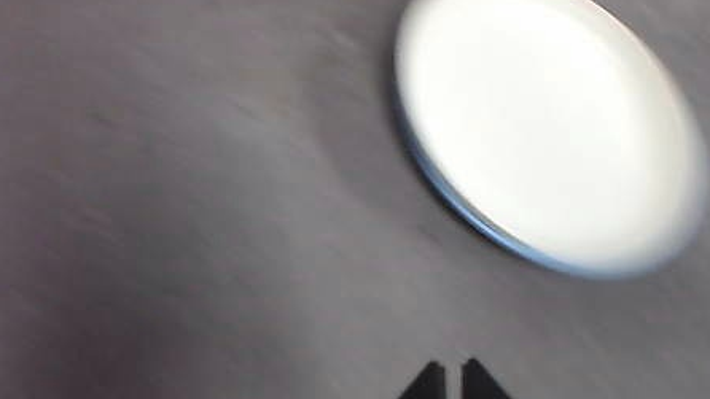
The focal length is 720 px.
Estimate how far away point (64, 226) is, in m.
0.354
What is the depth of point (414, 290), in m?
0.397
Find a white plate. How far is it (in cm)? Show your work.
Position in the image: (554, 129)
Endpoints: (407, 11), (690, 238)
Apparent span = sqrt((690 - 407)**2 + (238 - 11)**2) = 363 px
True span ~ 24.0 cm
Depth = focal length * true span / apparent span = 720 * 24.0 / 363 = 47.6 cm
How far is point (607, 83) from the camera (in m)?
0.508
